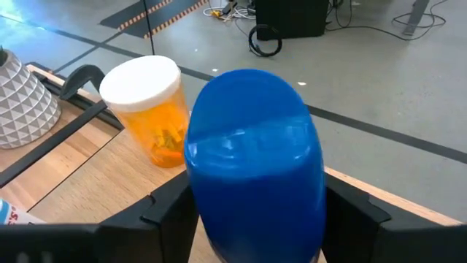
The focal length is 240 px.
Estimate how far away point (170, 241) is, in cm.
6.5
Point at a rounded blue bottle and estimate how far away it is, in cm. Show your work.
Position in the image: (251, 161)
Edge pixels: (187, 168), (323, 164)
Size in the image = sqrt((323 - 187)^2 + (168 - 164)^2) = 136 px
Real size: about 4.0 cm
Distance from the camera = focal length * real size / size in the image = 240 * 4.0 / 136 = 7.1 cm
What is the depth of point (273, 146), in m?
0.068
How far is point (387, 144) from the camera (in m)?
1.341
